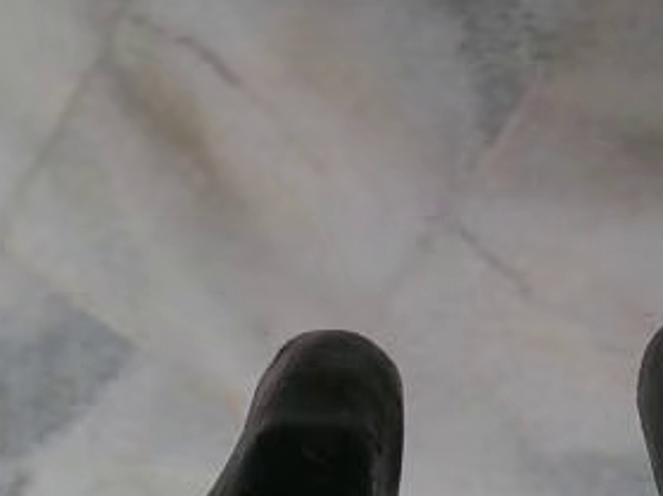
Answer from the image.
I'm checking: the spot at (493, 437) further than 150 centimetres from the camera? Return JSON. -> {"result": false}
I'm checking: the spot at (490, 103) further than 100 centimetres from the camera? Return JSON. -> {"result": false}
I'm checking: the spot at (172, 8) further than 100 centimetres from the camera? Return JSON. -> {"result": false}
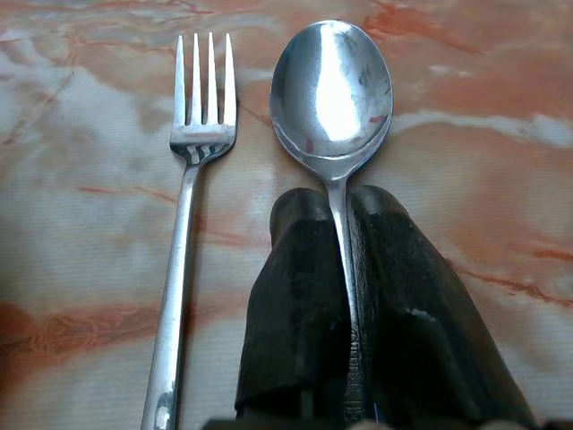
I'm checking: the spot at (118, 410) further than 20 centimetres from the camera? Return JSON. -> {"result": false}
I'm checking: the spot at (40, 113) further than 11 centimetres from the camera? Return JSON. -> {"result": true}
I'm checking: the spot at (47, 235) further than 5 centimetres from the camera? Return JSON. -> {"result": true}
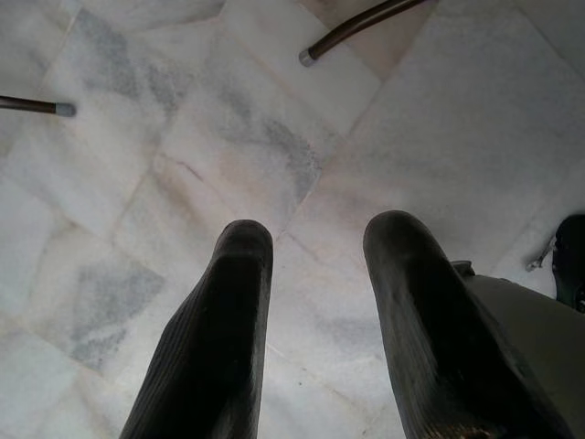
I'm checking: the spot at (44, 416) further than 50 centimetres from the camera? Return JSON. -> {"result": true}
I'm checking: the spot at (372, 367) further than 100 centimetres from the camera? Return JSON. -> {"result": false}
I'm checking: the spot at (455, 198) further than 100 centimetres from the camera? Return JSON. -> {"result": false}
